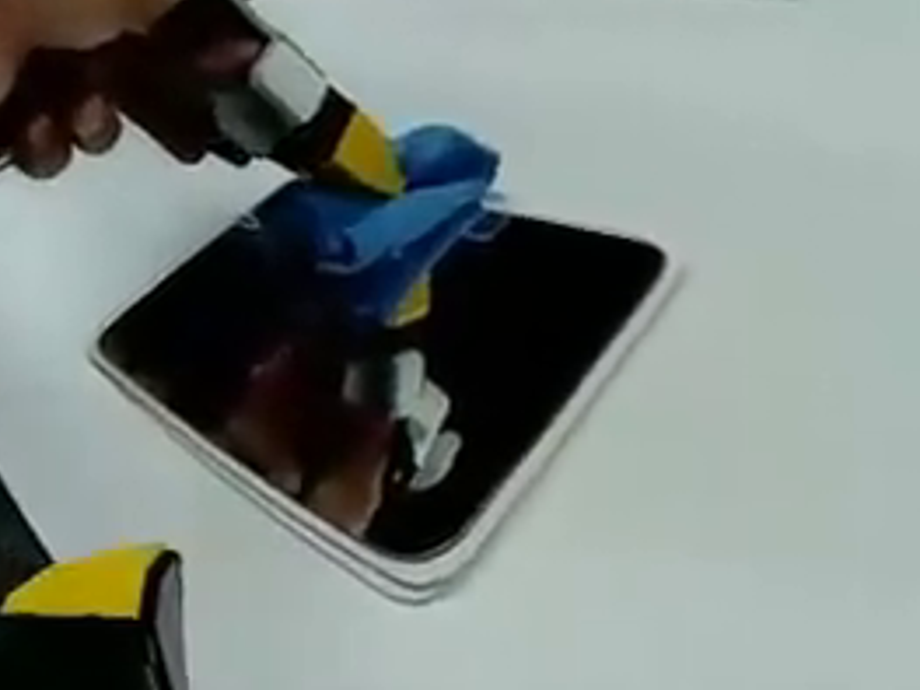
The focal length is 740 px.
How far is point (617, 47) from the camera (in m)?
0.473
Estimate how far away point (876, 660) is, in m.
0.144
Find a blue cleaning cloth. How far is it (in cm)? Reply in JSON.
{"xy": [365, 243], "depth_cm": 30.1}
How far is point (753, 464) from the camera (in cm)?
20.1
